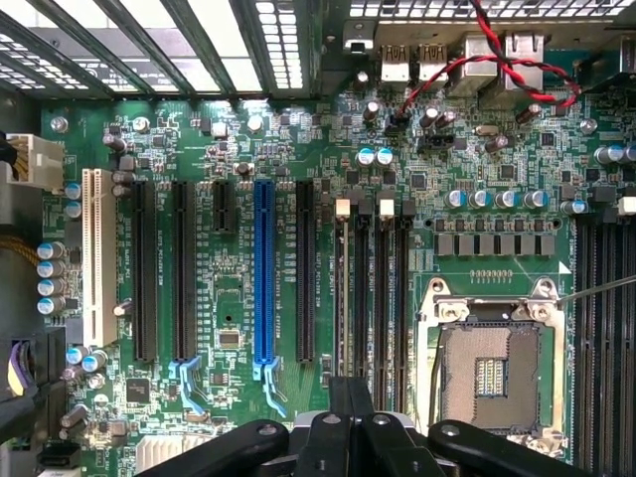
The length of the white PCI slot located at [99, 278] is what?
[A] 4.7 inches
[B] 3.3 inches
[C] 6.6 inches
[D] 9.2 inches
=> B
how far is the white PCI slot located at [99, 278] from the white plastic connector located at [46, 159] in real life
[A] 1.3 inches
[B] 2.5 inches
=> B
